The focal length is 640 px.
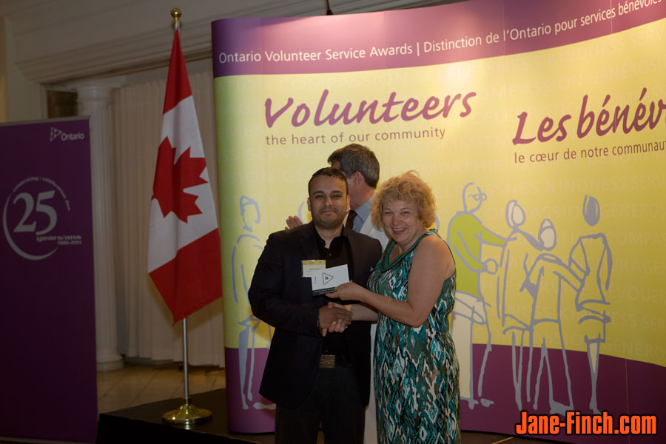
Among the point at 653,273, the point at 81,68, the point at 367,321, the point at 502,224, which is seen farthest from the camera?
the point at 81,68

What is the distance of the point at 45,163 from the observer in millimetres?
4160

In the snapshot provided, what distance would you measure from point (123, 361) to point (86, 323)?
307 cm

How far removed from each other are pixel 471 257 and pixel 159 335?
3.84 m

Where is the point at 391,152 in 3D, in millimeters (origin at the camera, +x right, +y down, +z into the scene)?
(355, -418, 3887)

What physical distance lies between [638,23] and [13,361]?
4.20 metres

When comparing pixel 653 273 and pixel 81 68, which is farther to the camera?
pixel 81 68

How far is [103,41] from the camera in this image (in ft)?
19.8

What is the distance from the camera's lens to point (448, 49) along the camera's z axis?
12.5 feet

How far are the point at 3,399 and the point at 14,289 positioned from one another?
736mm

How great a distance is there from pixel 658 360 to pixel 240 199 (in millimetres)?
2405

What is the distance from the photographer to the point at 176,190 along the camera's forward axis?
13.3ft

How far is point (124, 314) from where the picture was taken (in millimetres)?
6879

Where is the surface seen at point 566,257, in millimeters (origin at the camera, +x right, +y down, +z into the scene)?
(1285, 197, 3543)

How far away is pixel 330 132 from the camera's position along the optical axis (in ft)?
12.8

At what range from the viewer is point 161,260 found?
4000mm

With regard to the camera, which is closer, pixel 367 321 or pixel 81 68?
pixel 367 321

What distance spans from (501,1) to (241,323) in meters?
2.42

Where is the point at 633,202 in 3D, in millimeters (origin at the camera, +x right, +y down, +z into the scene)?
(1528, -100, 3271)

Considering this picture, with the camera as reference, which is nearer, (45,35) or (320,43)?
(320,43)

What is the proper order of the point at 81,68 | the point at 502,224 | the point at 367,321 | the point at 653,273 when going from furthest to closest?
1. the point at 81,68
2. the point at 502,224
3. the point at 653,273
4. the point at 367,321

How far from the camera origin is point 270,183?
389 centimetres

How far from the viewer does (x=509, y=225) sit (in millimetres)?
3715
